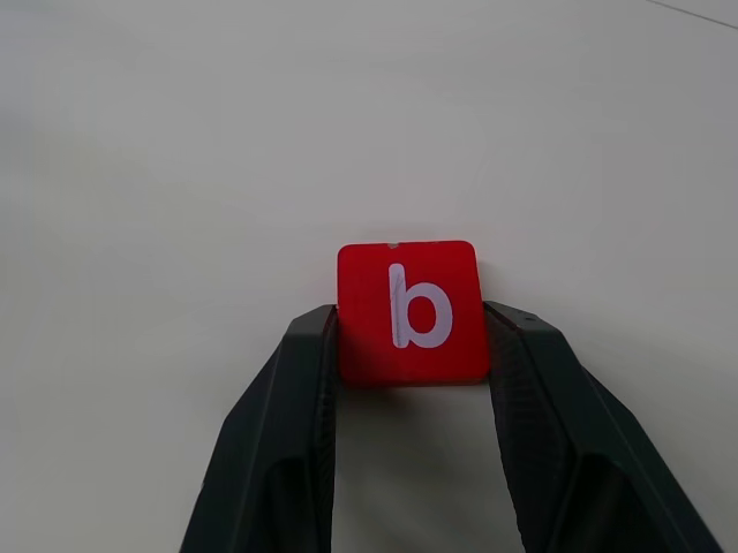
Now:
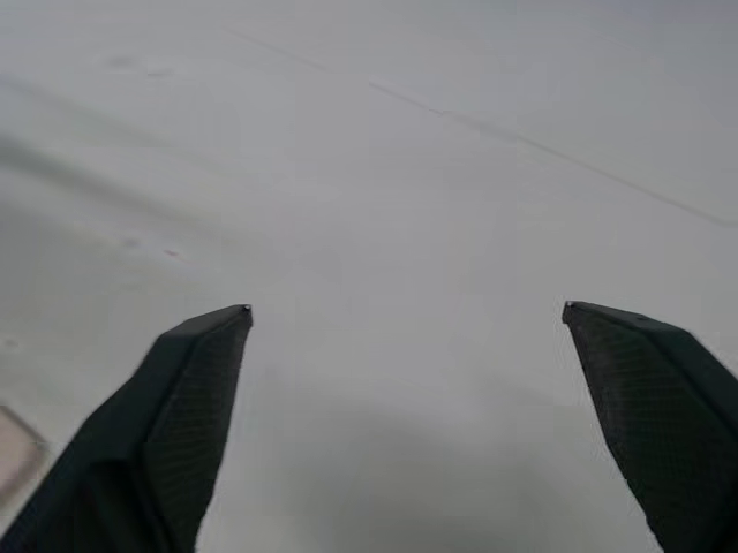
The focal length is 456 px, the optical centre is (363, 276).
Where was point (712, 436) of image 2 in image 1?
on the gripper
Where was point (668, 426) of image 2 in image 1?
on the gripper
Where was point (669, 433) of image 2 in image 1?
on the gripper
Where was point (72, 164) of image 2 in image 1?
out of view
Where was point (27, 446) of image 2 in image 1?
out of view
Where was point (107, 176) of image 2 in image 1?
out of view
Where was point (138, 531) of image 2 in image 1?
on the gripper
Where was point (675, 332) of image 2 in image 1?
on the gripper
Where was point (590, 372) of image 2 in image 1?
on the gripper
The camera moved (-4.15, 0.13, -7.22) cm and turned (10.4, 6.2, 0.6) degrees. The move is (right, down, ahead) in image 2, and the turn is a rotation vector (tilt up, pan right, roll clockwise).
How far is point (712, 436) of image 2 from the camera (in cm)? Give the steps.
Match in image 1: it moves with the camera, so can't triangulate
Estimated depth ≈ 6.1 cm
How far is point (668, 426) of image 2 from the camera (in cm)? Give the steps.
Match in image 1: it moves with the camera, so can't triangulate
Estimated depth ≈ 6.9 cm
